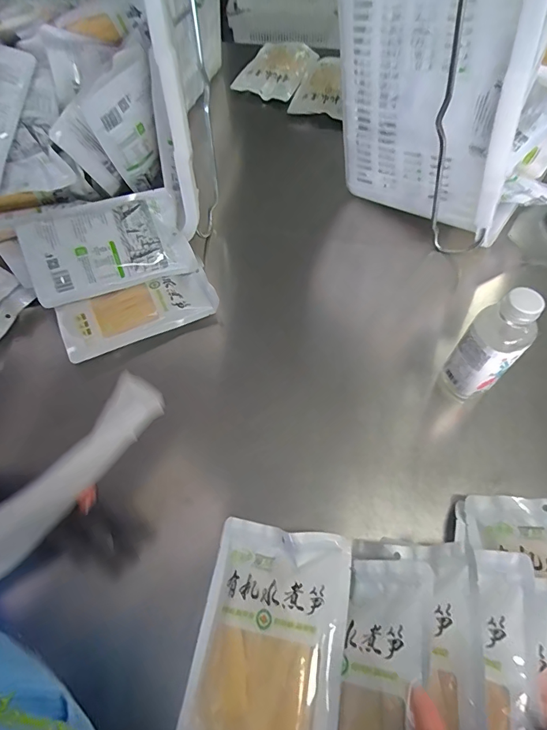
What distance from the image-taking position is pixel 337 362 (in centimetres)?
94.1

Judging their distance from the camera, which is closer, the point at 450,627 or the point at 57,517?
the point at 450,627

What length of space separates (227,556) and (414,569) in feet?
0.683

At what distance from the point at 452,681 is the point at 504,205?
717 mm

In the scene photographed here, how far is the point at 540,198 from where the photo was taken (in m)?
0.699

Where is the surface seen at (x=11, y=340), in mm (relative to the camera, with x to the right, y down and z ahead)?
(-439, -41, 685)

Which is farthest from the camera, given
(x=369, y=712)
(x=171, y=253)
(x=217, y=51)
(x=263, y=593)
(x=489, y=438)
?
(x=217, y=51)

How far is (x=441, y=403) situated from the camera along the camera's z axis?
61.2 centimetres

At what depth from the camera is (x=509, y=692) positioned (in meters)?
0.345

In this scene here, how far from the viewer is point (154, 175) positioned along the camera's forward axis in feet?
2.427

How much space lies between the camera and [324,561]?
0.435 m

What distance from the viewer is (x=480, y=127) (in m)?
0.589

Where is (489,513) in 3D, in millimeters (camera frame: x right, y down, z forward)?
(253, 174, 479)

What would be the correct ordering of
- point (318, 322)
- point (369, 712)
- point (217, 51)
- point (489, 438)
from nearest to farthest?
point (369, 712) < point (489, 438) < point (318, 322) < point (217, 51)

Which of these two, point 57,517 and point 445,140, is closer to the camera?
point 57,517

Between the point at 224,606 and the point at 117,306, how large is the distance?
1.479 ft

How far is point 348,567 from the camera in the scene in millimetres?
428

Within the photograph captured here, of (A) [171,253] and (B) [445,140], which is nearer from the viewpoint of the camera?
(B) [445,140]

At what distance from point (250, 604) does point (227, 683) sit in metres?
0.072

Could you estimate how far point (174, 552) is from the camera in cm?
54.0

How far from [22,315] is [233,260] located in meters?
0.436

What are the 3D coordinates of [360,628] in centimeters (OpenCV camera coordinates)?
(8.4, 25.6, 39.8)

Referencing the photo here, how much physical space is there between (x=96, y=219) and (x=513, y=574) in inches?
28.06
